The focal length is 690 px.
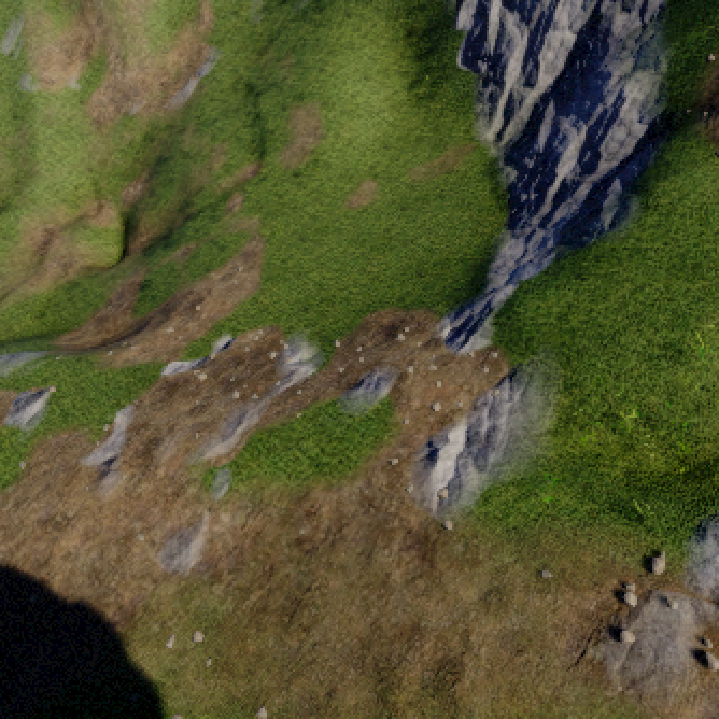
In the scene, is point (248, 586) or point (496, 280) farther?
point (496, 280)

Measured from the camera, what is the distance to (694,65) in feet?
75.5

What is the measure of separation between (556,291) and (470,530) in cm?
764

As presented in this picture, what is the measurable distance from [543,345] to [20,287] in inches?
1186

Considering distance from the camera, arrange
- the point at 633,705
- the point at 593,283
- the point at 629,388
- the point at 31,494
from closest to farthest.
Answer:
the point at 633,705 → the point at 629,388 → the point at 593,283 → the point at 31,494

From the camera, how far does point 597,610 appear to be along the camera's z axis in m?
15.7

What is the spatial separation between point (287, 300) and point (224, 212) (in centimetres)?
865

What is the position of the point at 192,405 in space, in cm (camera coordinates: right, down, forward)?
(-585, 145, 2438)

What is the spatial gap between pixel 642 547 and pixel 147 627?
1259cm

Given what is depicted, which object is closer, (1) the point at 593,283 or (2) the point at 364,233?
(1) the point at 593,283

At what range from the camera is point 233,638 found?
1866 cm

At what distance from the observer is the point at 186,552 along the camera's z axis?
20528mm

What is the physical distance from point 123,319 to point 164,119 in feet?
52.5

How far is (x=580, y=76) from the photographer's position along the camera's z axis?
2752 centimetres

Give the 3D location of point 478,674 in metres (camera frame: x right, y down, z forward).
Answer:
(2.46, 6.41, 15.96)

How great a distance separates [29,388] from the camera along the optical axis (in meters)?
27.1

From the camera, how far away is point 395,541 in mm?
18476

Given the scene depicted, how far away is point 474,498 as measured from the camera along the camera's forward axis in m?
18.3

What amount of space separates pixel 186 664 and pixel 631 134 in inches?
855

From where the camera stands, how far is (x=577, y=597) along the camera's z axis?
52.5 feet

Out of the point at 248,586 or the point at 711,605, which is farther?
the point at 248,586

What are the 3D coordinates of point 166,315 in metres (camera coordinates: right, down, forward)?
(-8.59, -2.10, 30.34)

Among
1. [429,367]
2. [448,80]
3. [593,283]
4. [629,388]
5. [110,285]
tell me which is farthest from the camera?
[110,285]
